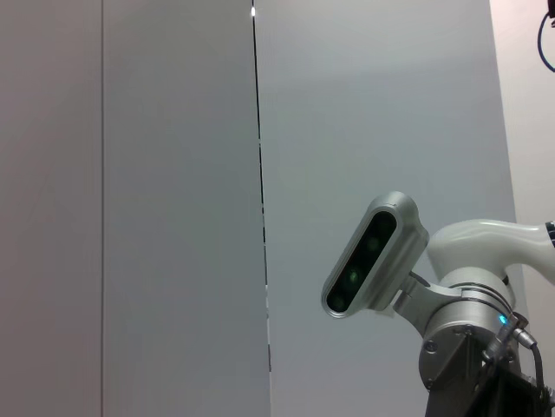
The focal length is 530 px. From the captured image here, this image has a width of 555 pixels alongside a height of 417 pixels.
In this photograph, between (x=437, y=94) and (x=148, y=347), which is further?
(x=437, y=94)

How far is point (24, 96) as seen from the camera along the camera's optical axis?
0.499m

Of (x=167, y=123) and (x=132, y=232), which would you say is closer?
(x=132, y=232)

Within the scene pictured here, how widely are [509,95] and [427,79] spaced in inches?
18.38

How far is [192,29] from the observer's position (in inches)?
31.76

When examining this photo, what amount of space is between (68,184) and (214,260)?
0.285m

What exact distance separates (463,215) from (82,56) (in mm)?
582

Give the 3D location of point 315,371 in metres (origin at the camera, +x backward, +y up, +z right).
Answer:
(-0.867, -0.262, 0.071)

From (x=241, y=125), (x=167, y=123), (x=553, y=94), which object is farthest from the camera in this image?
(x=553, y=94)

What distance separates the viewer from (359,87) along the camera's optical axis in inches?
36.05

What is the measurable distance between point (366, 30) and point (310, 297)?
1.546 feet

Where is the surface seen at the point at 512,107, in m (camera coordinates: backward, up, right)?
(-1.231, 0.239, 0.554)

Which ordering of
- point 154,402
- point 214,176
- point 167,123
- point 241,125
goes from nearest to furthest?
point 154,402 → point 167,123 → point 214,176 → point 241,125

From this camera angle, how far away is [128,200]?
2.012 ft

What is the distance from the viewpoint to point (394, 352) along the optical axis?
82.6cm

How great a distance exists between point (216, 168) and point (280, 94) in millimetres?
238

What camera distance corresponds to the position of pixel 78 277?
528 mm

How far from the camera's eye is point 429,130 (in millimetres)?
859

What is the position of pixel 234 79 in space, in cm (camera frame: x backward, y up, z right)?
(-91.4, 22.7, -6.4)

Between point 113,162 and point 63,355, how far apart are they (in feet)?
0.708

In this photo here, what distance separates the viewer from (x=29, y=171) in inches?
19.38

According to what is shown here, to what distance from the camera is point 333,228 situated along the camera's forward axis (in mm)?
893
